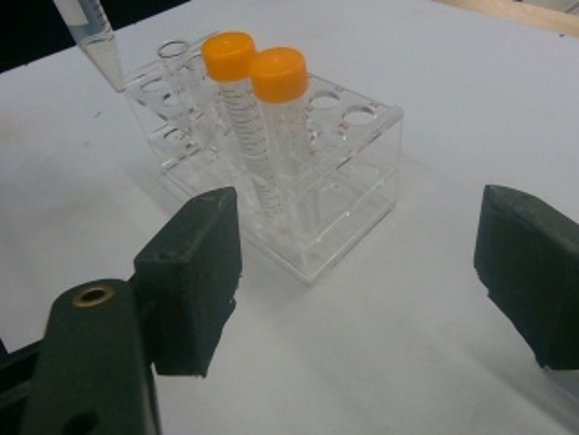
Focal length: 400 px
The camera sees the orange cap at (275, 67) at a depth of 0.138 m.
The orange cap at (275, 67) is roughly 0.019 m across.
